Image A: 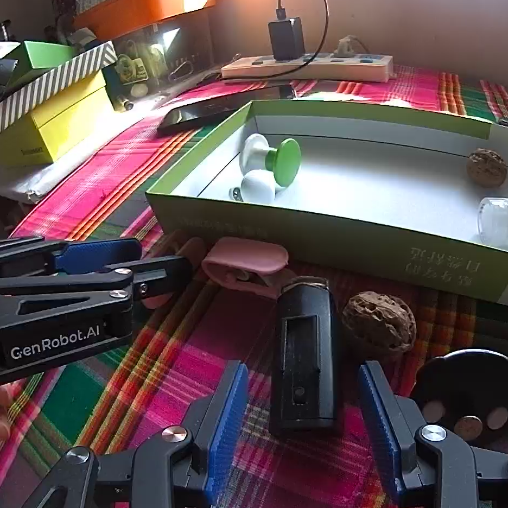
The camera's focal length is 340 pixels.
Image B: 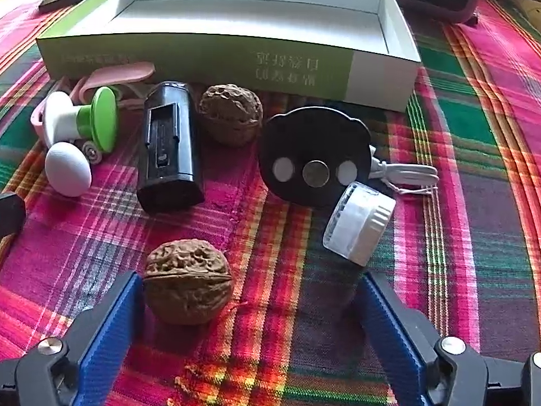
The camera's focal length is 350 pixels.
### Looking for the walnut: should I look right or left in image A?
right

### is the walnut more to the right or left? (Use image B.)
left

